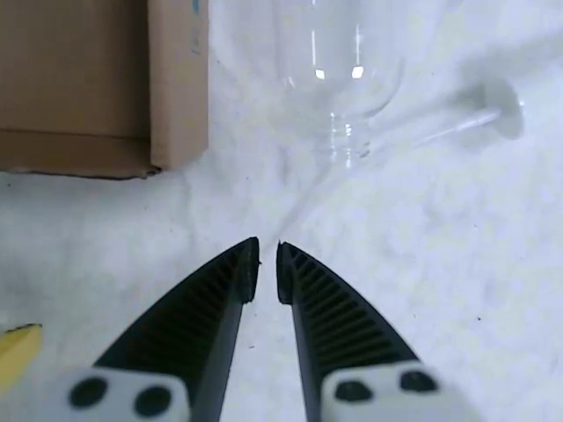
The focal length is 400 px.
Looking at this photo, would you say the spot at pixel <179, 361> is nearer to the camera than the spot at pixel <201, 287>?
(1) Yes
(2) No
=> (1)
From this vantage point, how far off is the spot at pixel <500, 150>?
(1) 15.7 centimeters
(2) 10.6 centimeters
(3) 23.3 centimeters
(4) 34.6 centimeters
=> (1)
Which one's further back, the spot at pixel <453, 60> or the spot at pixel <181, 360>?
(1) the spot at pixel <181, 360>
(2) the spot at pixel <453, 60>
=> (2)
